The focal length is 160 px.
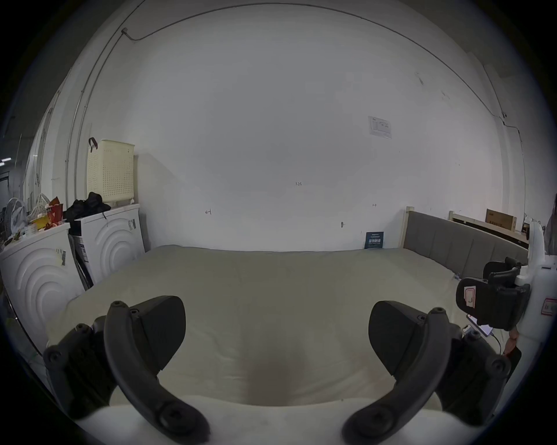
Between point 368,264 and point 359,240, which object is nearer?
point 368,264

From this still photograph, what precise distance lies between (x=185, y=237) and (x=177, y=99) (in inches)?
44.96

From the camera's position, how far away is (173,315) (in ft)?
0.23

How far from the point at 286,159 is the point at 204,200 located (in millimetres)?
636

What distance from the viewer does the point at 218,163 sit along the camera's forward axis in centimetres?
103.9

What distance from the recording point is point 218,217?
3.656 feet

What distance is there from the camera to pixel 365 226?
1154mm

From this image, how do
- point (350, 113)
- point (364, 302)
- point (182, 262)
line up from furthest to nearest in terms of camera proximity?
point (350, 113) → point (182, 262) → point (364, 302)

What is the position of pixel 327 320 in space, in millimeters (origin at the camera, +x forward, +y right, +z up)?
(474, 162, -325)

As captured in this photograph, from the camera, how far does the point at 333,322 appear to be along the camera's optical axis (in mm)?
463

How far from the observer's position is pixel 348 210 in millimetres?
1127

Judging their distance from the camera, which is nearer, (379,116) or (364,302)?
(364,302)

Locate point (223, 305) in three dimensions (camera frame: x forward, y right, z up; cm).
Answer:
(54.0, -20.6, -30.5)

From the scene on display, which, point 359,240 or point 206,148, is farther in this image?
point 359,240

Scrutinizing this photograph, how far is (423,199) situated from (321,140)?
1088mm

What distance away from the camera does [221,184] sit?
1.07m

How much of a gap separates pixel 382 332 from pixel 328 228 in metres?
1.13

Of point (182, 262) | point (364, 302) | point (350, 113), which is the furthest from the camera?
point (350, 113)

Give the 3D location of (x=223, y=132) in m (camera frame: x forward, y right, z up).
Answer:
(0.995, -0.388, 0.631)

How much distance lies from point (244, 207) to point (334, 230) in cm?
66.0

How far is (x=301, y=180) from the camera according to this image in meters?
1.08

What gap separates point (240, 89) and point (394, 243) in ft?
5.75

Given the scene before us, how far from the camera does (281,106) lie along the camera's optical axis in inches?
37.99
